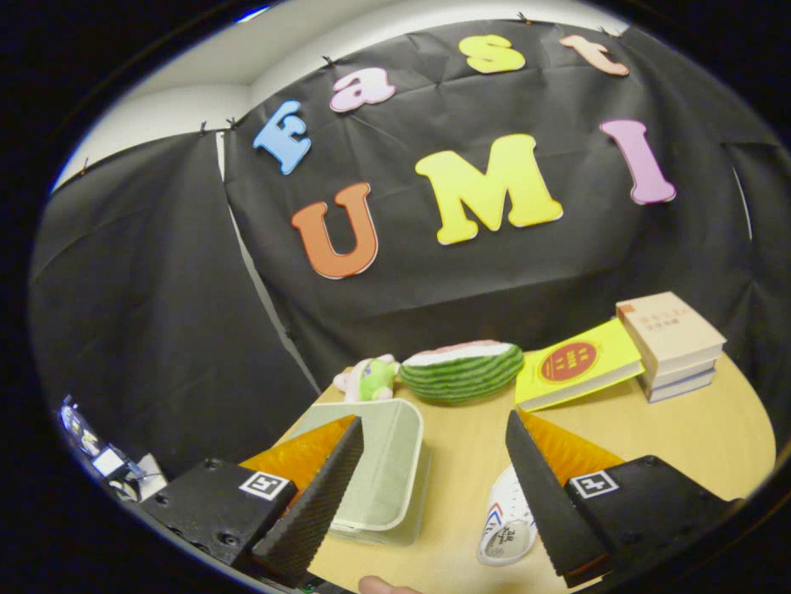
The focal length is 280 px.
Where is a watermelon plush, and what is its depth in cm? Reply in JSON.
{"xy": [461, 369], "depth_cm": 57.7}
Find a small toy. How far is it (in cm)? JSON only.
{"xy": [367, 378], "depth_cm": 66.7}
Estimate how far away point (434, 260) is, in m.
0.83
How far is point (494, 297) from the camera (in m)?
0.82
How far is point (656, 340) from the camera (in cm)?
43.4
